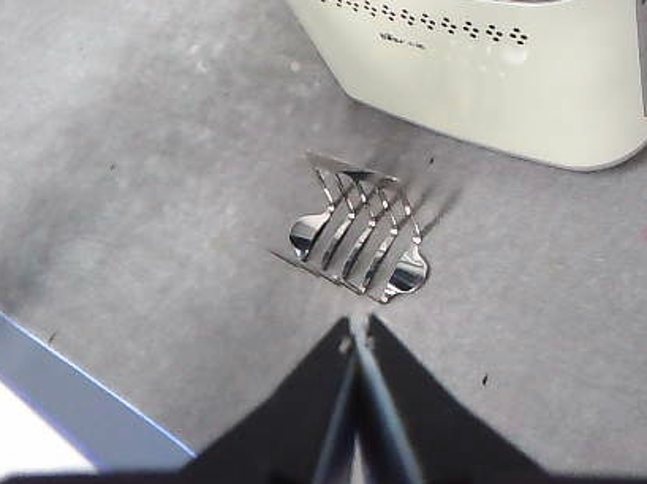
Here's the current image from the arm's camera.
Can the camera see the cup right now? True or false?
False.
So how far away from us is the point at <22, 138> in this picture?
722 millimetres.
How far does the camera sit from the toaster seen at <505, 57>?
370 millimetres.
